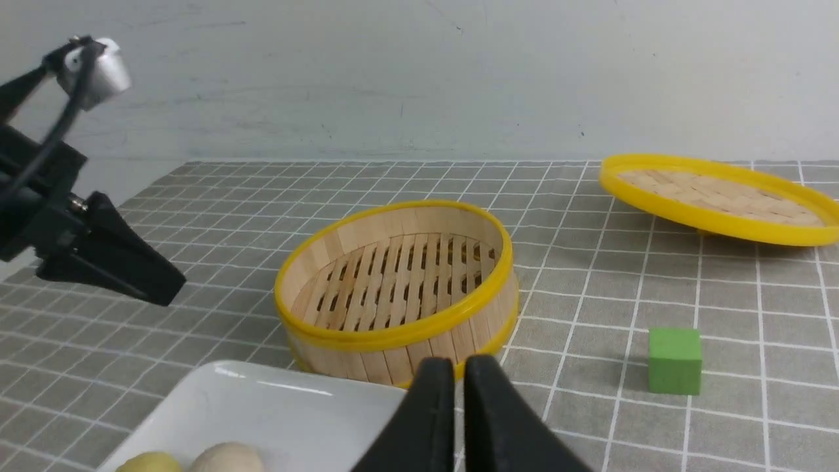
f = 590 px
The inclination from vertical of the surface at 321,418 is 79°.
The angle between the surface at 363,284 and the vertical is 89°.
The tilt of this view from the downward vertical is 61°.
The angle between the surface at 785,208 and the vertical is 79°.
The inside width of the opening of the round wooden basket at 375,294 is 21.7 centimeters.
